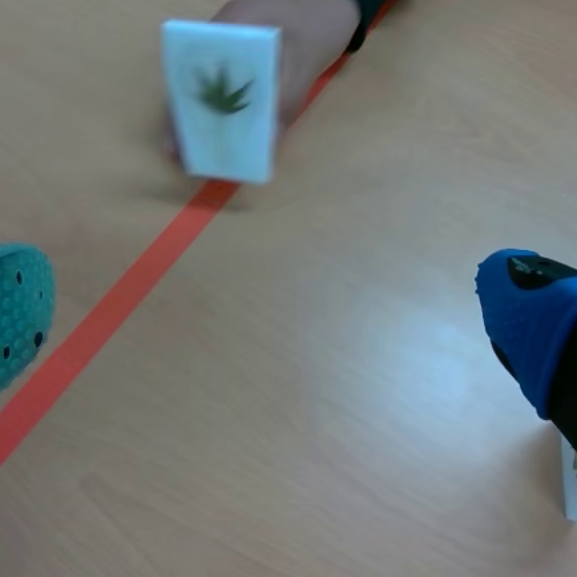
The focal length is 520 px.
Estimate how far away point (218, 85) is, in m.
0.280
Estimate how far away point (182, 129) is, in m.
0.299
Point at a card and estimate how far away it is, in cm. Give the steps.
Pixel: (220, 65)
Edges: (170, 100), (277, 103)
Span in the image = √((277 − 170)² + (103 − 100)²) = 107 px
Physical span ≈ 6.0 cm
Distance from the camera = focal length × physical span / span in the image = 520 × 6.0 / 107 = 29.2 cm
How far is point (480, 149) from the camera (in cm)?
38.9
